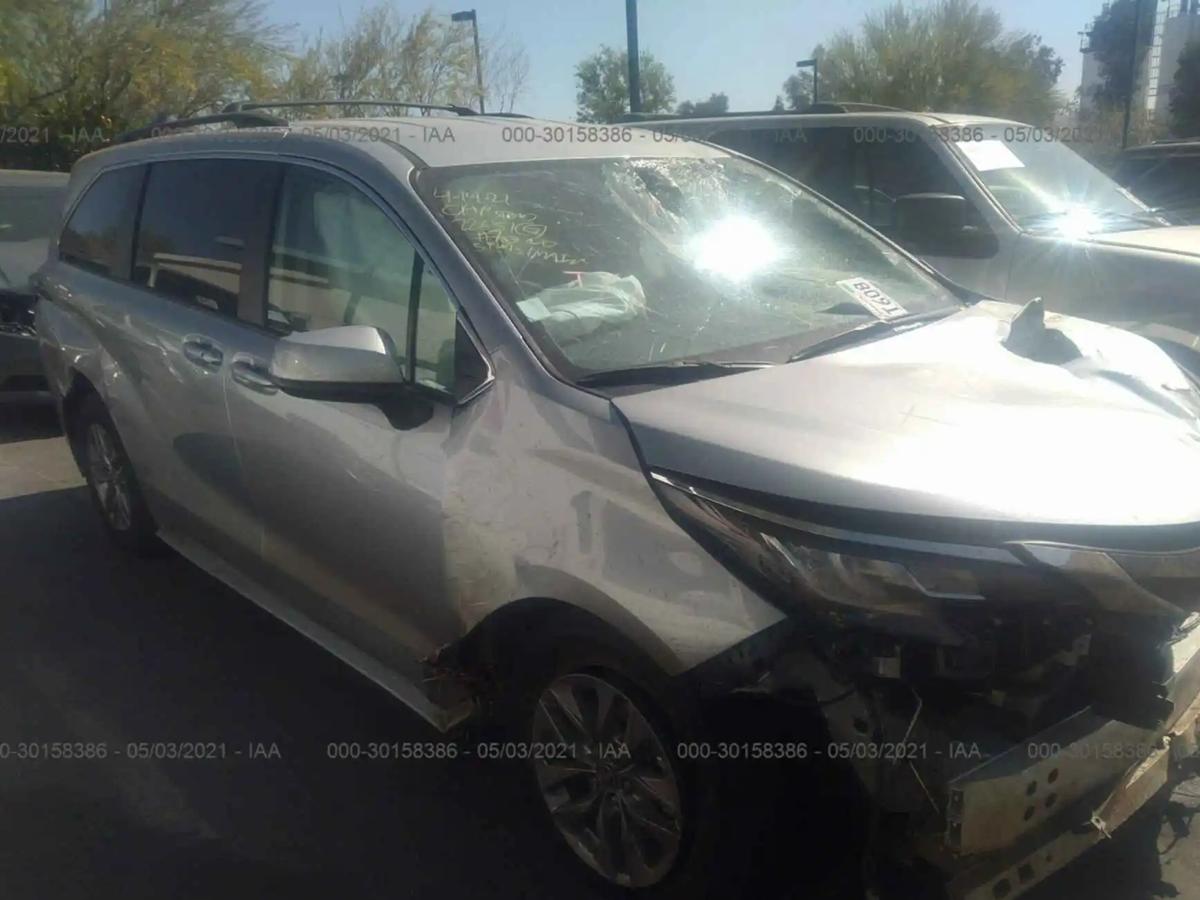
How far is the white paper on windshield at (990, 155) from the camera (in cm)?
604.7
